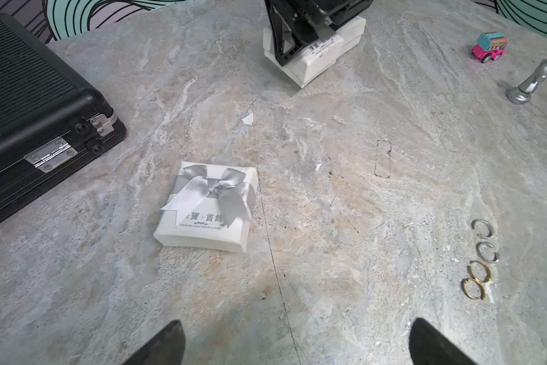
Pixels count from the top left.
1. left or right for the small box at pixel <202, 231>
Left.
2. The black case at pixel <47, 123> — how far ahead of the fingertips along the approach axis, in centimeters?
Around 15.7 centimeters.
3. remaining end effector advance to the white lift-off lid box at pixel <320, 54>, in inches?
Around 10.7 inches.
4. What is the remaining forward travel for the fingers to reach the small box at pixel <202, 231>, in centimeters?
Around 9.8 centimeters.
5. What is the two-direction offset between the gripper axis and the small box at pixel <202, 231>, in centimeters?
Left 8.0 centimeters and down 2.5 centimeters.
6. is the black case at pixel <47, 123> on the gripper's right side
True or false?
False.
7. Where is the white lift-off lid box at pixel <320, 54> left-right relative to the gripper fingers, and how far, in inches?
Right 1.2 inches.
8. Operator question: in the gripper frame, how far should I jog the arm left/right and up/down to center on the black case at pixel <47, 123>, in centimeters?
Left 23.2 centimeters and up 4.8 centimeters.
